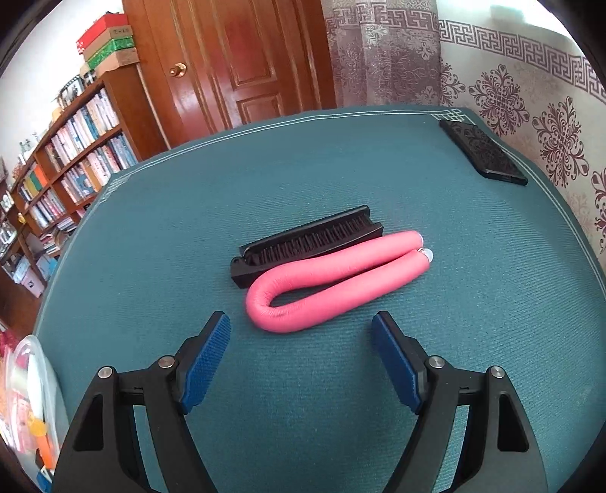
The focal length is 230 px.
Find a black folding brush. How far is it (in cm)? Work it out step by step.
Position in the image: (306, 242)
Opposite edges: (230, 272), (370, 218)
Size in the image = sqrt((370 - 230)^2 + (272 - 218)^2) = 150 px
True size: about 9.8 cm
Depth = focal length * true size / size in the image = 230 * 9.8 / 150 = 15.0 cm
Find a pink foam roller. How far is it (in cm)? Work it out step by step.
Position in the image: (337, 277)
Opposite edges: (330, 253), (348, 311)
Size in the image = sqrt((348 - 330)^2 + (311 - 253)^2) = 61 px
True size: about 3.4 cm
Depth = focal length * true size / size in the image = 230 * 3.4 / 61 = 12.8 cm
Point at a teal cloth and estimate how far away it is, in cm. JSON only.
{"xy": [303, 159], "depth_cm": 24.3}
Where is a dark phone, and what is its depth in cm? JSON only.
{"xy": [483, 151], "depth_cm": 19.9}
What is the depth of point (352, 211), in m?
0.15
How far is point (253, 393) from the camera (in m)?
0.11
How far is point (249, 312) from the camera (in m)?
0.12
